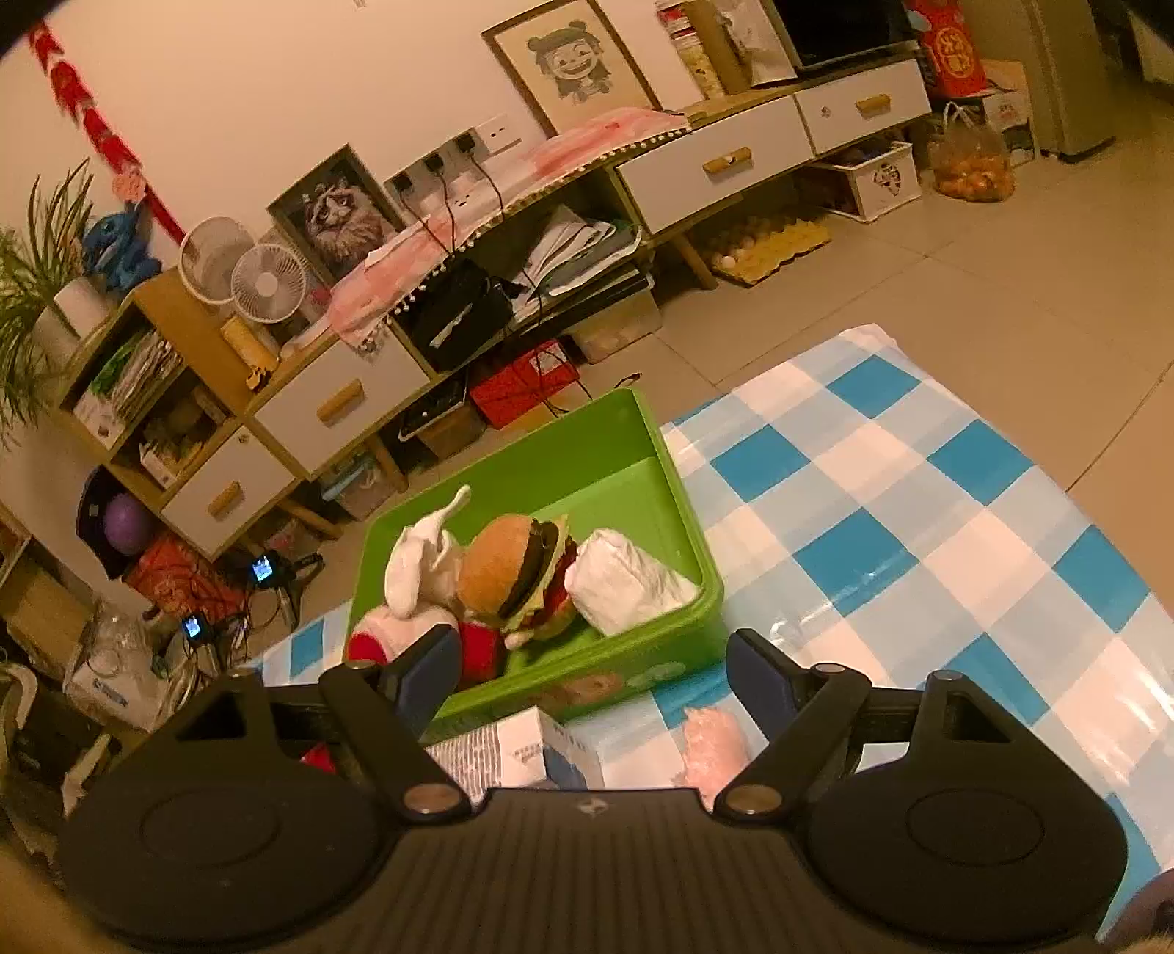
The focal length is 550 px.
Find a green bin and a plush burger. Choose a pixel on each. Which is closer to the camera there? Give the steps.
Green bin: pixel (596, 465), depth ≈ 42.3 cm
Plush burger: pixel (511, 588), depth ≈ 30.7 cm
Comparison: 30.7 < 42.3
Closer: plush burger
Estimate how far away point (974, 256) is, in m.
0.85
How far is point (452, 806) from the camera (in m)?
0.06
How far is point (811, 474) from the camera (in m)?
0.34
